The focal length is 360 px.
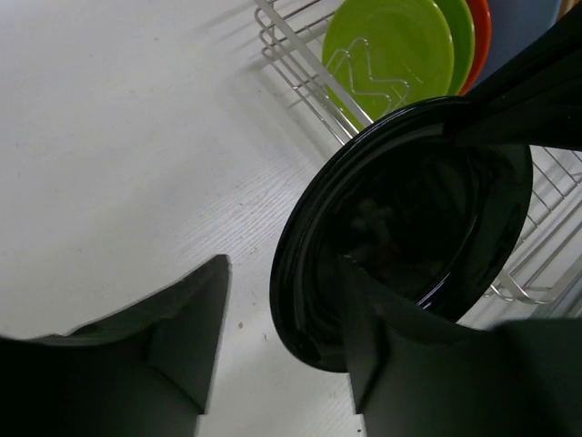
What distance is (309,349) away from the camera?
0.584ft

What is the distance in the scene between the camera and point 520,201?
19.3 centimetres

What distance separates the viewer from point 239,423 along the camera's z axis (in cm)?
32.8

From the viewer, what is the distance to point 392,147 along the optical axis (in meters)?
0.155

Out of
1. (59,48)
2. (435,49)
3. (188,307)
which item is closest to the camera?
(188,307)

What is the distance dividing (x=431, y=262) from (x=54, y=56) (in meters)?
0.449

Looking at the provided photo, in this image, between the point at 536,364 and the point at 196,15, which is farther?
the point at 196,15

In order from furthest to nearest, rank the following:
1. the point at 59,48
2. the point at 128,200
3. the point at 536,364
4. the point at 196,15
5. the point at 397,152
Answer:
1. the point at 196,15
2. the point at 59,48
3. the point at 128,200
4. the point at 397,152
5. the point at 536,364

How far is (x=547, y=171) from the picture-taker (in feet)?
1.541

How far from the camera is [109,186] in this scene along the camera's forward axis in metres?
0.368

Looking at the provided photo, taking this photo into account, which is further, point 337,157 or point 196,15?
point 196,15

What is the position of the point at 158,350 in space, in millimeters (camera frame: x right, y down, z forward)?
(-28, 26, 73)

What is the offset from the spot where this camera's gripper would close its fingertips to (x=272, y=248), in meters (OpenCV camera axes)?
(-0.017, 0.010, 0.230)

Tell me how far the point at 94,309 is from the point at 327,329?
255 mm

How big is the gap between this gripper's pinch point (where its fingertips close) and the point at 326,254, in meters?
0.034

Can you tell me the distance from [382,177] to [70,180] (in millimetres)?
333

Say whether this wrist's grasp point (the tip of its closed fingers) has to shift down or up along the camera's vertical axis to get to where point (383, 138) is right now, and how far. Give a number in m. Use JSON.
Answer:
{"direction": "up", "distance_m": 0.050}

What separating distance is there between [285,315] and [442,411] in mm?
118

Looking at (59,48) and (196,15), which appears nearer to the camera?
(59,48)

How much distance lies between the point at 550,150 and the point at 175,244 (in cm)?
50.1

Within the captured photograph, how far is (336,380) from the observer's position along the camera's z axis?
35.3 cm

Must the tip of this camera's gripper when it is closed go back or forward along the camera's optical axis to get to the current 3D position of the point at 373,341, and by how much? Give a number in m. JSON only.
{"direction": "back", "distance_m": 0.075}

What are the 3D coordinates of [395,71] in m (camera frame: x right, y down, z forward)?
(0.104, -0.156, 0.362)

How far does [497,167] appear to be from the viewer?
0.186 meters

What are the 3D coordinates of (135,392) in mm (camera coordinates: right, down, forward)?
(-28, 30, 63)

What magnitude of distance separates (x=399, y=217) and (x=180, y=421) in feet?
0.464

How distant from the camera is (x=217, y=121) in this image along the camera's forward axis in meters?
0.409
